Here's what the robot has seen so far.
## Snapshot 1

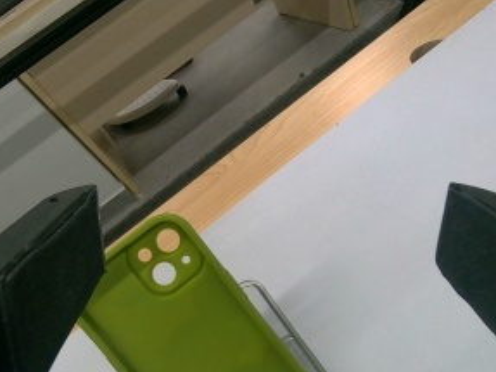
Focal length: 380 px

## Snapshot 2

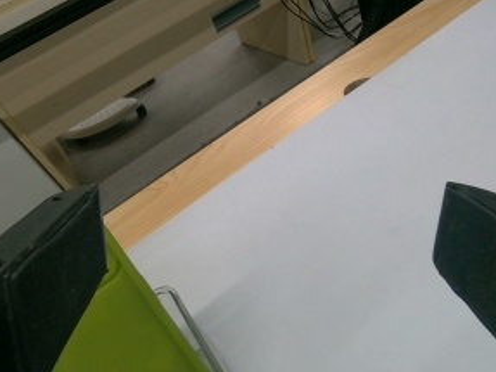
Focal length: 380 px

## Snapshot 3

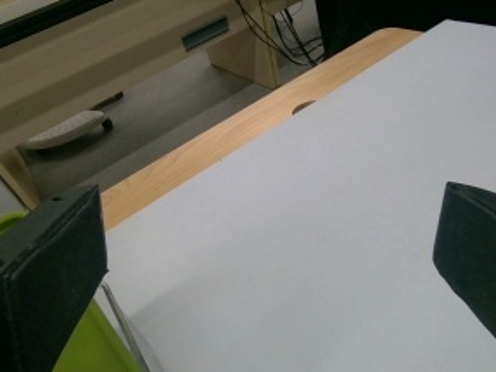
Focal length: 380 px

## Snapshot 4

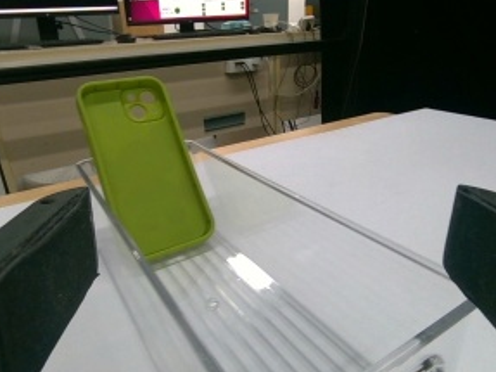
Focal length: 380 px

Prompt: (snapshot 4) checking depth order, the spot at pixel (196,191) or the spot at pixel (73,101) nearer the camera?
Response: The spot at pixel (196,191).

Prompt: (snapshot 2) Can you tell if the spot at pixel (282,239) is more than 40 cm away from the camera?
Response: No.

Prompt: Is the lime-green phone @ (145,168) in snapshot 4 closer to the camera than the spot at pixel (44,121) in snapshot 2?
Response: Yes.

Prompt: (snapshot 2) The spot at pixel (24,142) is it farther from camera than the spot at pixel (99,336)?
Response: Yes.

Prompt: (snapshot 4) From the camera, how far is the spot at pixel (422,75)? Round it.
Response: 136 cm.

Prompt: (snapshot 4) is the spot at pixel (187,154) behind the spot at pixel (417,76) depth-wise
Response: No.

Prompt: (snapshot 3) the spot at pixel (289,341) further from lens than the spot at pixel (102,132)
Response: No.

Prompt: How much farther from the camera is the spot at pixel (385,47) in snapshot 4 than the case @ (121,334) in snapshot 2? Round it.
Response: 127 cm.

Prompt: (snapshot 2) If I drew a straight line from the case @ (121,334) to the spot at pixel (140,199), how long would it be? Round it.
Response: 24 cm.

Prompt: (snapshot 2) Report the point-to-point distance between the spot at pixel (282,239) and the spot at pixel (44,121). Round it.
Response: 119 cm.

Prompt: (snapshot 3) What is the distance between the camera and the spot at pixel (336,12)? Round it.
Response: 137 cm.

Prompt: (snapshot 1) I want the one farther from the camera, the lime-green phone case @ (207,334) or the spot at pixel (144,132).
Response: The spot at pixel (144,132).

